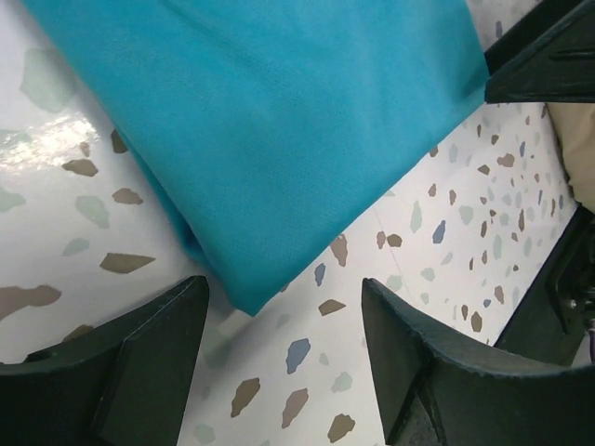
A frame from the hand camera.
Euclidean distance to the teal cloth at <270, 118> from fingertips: 2.7 inches
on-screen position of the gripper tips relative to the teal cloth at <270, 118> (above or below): below
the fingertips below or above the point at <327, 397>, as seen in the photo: above
